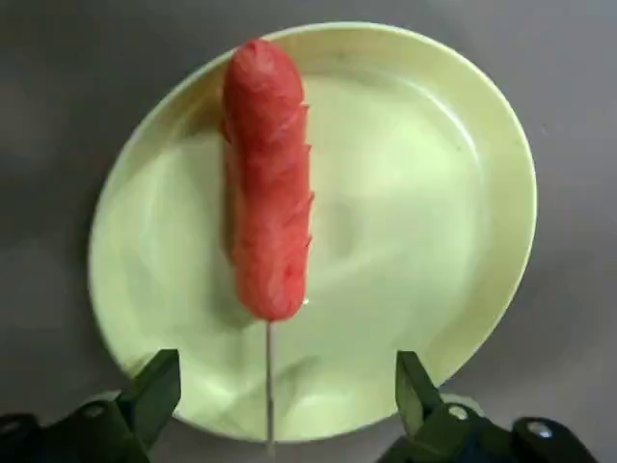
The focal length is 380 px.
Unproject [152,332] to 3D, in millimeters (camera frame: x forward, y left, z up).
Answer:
(158, 67, -40)

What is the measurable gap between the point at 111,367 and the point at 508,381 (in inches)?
9.50

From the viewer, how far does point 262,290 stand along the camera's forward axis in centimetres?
14.2

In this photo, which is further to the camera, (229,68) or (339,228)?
(339,228)

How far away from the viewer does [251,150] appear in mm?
123

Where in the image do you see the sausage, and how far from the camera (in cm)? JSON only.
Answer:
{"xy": [267, 183], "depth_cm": 12.8}

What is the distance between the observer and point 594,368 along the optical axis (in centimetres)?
27.0

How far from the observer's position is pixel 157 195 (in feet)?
0.459

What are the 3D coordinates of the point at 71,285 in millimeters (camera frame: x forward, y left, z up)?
(149, 96, -20)

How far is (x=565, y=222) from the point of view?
204 millimetres

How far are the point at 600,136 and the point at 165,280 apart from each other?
21.9 cm

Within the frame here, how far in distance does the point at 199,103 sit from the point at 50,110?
49 millimetres

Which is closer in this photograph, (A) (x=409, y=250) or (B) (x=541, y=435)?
(B) (x=541, y=435)

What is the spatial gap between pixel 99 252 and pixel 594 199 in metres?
0.243

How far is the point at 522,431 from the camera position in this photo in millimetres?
90

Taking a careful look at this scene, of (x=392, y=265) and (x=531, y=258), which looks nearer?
(x=392, y=265)

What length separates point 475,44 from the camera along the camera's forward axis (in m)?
0.150

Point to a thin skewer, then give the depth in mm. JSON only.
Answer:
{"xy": [271, 385], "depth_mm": 179}

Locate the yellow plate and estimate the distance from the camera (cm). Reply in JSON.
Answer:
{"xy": [405, 241], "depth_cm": 17.5}

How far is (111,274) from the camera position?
0.141 metres
